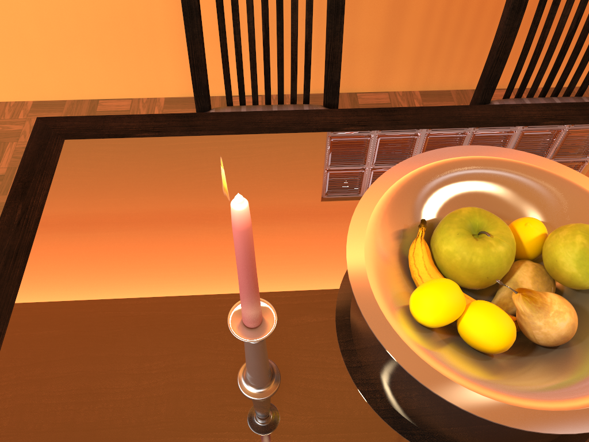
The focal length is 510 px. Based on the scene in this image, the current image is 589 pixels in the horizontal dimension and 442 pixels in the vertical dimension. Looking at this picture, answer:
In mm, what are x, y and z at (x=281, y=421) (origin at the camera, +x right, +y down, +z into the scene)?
(-12, 193, 492)

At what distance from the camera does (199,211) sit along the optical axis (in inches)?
25.5

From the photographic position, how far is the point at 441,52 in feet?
5.21

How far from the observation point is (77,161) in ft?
2.29

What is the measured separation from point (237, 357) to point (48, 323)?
21 centimetres

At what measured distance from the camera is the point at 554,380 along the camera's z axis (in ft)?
1.51

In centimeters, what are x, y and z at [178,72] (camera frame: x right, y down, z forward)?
(-36, -46, 159)

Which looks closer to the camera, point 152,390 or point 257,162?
point 152,390

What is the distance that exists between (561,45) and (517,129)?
107cm

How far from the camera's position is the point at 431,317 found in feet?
1.55

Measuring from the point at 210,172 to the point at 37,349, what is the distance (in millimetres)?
296

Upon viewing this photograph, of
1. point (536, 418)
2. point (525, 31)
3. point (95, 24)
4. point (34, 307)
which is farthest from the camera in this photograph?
point (525, 31)

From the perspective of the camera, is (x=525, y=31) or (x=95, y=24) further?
(x=525, y=31)

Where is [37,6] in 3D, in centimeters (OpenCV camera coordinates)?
(-70, -59, 140)

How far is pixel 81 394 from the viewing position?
51 cm

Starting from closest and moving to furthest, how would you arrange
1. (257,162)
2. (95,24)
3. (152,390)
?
(152,390) → (257,162) → (95,24)

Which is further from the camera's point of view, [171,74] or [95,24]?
[171,74]

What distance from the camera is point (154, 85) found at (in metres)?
1.62

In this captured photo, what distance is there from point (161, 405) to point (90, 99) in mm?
1394

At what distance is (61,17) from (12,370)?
3.99ft

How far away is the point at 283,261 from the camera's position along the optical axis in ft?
1.98

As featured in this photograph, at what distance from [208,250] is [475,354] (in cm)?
32

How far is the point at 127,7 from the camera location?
141 cm
